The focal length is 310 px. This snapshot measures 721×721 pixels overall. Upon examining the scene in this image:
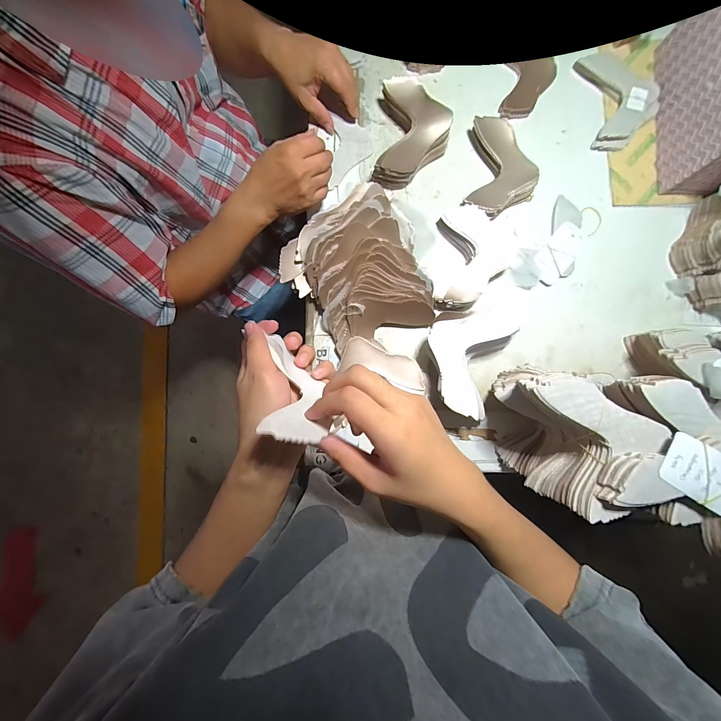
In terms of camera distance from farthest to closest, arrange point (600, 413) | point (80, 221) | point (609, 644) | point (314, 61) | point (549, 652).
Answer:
point (314, 61), point (80, 221), point (600, 413), point (609, 644), point (549, 652)

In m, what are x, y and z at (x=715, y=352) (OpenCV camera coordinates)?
(0.430, -0.010, 0.372)

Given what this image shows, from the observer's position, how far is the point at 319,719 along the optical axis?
163mm

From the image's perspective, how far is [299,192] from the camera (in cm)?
42.6

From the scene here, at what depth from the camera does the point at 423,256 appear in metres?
0.507

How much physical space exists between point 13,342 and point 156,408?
722 mm

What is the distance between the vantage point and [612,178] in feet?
1.663

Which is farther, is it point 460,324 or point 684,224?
point 684,224

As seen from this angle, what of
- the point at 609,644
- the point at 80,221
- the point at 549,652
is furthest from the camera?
the point at 80,221

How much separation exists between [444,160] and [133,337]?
1518mm

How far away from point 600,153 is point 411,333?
44.3 centimetres

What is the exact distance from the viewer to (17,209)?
1.049 ft

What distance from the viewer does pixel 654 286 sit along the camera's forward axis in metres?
0.500

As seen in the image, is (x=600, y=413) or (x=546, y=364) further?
(x=546, y=364)

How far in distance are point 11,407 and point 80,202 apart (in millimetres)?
1720

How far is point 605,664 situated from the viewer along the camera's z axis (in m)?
0.196

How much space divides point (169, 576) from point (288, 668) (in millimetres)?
181

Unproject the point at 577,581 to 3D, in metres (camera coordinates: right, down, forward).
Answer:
(0.202, 0.205, 0.286)

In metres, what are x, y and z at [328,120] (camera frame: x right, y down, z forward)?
(-0.052, -0.391, 0.500)

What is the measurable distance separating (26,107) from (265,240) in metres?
0.376

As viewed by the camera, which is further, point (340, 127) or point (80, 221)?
point (340, 127)

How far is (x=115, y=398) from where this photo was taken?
1.417m

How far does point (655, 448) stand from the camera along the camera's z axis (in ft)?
1.012
